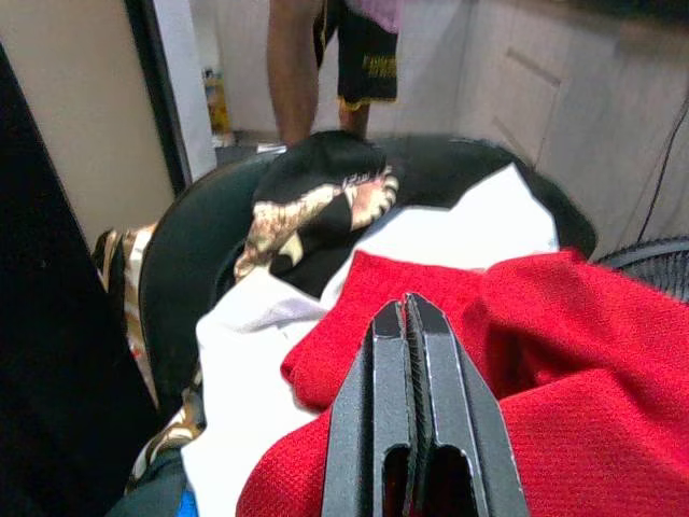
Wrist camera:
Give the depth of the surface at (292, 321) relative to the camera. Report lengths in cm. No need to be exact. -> 27
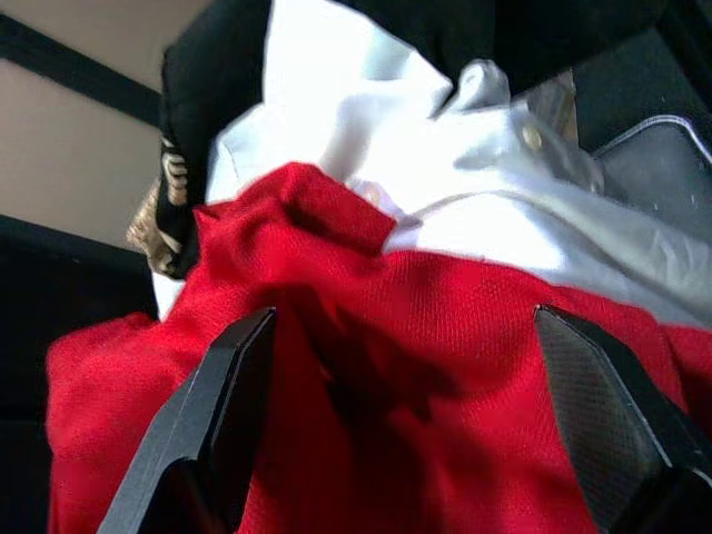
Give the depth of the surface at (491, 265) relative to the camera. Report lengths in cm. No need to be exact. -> 12
